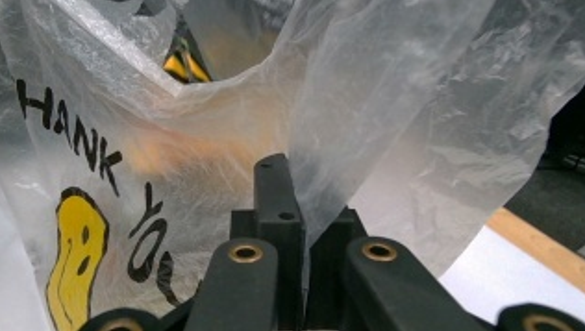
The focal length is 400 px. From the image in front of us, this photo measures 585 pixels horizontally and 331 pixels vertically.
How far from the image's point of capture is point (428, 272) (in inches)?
2.69

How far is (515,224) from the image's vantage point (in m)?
0.448

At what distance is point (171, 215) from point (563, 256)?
16.37 inches

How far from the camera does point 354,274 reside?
70 mm

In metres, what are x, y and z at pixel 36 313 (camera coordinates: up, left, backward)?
(-0.114, 0.197, -0.291)

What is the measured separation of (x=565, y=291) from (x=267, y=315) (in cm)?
40.2

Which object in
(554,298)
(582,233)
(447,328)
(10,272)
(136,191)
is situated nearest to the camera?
(447,328)

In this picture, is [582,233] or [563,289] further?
[582,233]

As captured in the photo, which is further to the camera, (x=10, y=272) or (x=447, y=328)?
(x=10, y=272)

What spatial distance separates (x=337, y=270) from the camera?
0.085 meters

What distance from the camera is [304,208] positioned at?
0.090 m

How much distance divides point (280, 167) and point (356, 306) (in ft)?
0.166

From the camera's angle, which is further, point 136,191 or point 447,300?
point 136,191

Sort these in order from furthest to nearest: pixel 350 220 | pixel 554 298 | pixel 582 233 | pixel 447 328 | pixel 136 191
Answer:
pixel 582 233, pixel 554 298, pixel 136 191, pixel 350 220, pixel 447 328

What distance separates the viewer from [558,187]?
1561mm

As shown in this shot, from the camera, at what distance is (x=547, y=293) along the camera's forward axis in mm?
365

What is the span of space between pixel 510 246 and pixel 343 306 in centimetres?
38.2

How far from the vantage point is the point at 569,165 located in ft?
5.375

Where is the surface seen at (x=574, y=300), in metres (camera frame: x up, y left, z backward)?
(-0.114, -0.236, -0.361)

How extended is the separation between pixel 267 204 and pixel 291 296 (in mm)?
20

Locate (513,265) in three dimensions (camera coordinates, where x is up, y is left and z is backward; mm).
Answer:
(-91, -200, -386)

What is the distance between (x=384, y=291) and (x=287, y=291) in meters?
0.025

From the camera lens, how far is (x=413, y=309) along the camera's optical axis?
5.9 centimetres
